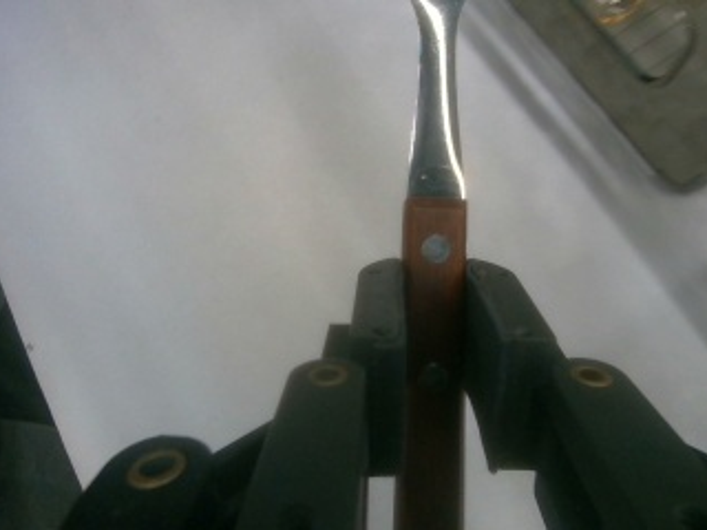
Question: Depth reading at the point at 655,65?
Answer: 0.15 metres

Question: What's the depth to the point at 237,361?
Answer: 0.19 metres

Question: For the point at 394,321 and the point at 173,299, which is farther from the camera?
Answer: the point at 173,299

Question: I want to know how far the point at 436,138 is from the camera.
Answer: 0.09 metres

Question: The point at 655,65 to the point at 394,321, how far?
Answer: 0.14 metres

